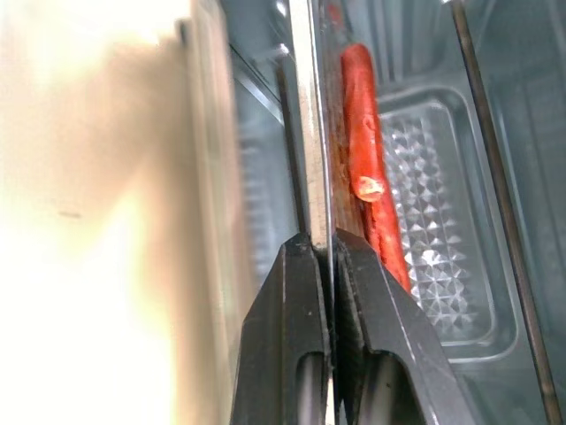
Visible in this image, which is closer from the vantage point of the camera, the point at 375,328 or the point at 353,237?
the point at 375,328

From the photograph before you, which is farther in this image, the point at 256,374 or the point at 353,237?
the point at 353,237

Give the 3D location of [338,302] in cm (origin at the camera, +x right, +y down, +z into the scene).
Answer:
(1.2, 1.9, 7.2)

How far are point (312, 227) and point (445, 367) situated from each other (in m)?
0.04

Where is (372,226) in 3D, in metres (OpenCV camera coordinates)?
(0.036, 0.006, 0.135)

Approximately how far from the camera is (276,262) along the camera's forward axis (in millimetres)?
75

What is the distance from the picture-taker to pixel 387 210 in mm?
137

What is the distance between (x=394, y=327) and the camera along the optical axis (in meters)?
0.06

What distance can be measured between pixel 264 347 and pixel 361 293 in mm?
20

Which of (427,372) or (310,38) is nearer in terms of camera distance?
(427,372)

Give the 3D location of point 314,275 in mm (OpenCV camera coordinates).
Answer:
(7, 13, 70)

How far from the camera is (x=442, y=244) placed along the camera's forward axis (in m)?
0.33

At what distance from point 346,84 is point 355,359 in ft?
0.39

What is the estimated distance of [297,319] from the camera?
6.1 centimetres

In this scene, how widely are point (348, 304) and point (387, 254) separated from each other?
0.239 feet

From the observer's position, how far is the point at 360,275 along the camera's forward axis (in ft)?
0.23

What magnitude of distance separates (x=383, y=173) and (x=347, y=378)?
8.4cm

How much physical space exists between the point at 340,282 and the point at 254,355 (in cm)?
2.3

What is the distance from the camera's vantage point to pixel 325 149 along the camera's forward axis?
0.08m

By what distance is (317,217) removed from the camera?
7.7 cm

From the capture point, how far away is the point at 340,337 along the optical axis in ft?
0.23
